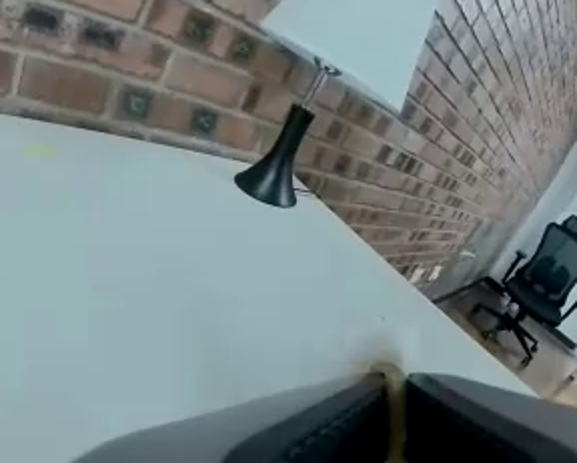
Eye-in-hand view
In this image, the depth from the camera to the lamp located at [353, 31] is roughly 27.7 centimeters.
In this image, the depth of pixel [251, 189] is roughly 42.9 centimeters.
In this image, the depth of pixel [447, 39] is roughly 56.6 centimeters.
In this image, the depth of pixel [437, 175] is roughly 92.7 centimeters.
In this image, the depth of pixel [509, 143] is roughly 111.9 centimeters.
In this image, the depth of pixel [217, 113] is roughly 46.3 centimeters.
